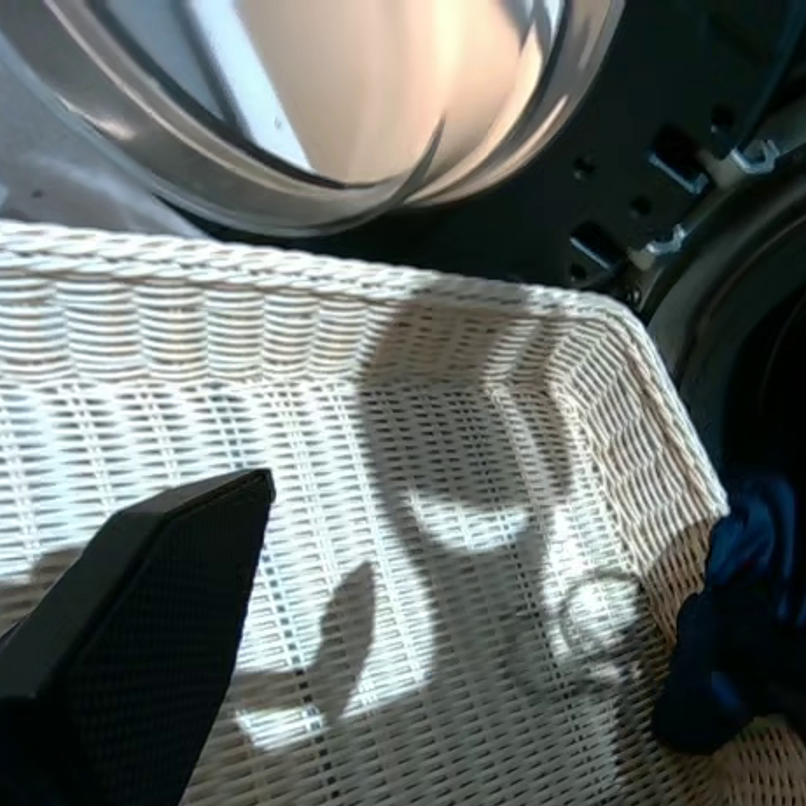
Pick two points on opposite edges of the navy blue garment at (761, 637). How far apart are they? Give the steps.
Physical size ≈ 12.1 cm
Endpoints: (733, 737), (797, 515)
Size in pixels = √((797 − 733)² + (737 − 515)²) = 231 px
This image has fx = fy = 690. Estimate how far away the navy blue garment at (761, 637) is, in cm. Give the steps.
Depth = focal length × physical size / size in pixels = 690 × 12.1 / 231 = 36.1 cm
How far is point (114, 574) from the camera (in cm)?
7.1
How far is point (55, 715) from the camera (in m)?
0.06
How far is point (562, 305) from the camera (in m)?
0.36
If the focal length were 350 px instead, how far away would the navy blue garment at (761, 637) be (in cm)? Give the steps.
Depth = focal length × physical size / size in pixels = 350 × 12.1 / 231 = 18.3 cm
